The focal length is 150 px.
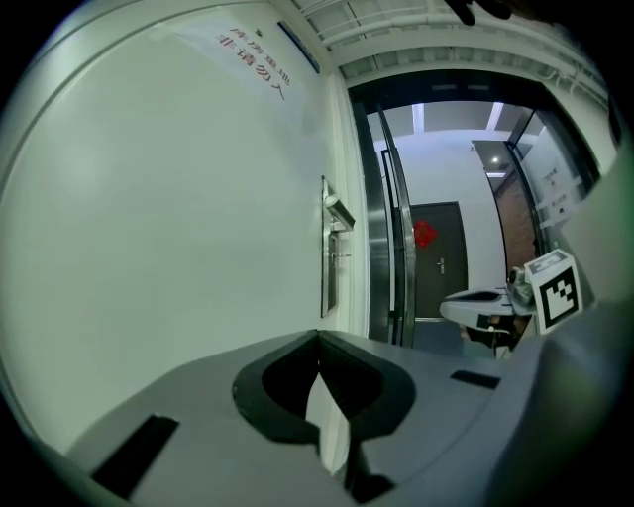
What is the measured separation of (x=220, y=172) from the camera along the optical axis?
0.137 m

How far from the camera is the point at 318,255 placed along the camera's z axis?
308mm

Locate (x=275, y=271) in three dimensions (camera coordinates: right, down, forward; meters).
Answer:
(-0.055, 0.025, 0.205)

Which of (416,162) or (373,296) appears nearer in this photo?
(373,296)

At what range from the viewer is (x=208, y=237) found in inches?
5.06

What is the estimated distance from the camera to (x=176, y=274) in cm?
10.1

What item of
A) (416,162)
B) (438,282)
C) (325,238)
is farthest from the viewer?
(416,162)

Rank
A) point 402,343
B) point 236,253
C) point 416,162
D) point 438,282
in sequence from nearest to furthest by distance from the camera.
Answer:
1. point 236,253
2. point 402,343
3. point 438,282
4. point 416,162

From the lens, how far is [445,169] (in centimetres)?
245.1

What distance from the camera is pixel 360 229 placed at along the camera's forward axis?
0.435 metres

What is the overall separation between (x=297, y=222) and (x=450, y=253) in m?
3.342

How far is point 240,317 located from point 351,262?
11.87 inches

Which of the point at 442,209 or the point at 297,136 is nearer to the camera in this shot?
the point at 297,136

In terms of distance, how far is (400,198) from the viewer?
645 mm

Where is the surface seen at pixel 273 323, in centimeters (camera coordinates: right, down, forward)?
(-5.7, 9.7, 19.3)

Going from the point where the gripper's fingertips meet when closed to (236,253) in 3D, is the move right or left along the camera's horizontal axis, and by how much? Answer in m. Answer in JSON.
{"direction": "left", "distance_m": 0.096}

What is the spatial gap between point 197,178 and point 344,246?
336 mm

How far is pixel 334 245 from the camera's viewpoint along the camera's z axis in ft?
1.161

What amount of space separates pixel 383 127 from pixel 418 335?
2652 mm

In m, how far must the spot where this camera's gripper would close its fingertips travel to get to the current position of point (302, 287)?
0.149

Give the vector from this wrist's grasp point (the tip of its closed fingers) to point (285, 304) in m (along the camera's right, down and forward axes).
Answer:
(-0.053, 0.023, 0.107)

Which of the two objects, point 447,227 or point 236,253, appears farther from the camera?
point 447,227

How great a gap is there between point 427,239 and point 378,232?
8.981 ft

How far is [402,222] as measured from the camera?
2.050 ft

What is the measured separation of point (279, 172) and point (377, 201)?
1.883 ft

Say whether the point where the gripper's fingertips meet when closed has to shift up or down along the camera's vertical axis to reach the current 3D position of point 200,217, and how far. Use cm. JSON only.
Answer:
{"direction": "up", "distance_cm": 8.9}

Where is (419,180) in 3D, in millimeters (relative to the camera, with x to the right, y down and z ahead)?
(2302, -1621, 2724)
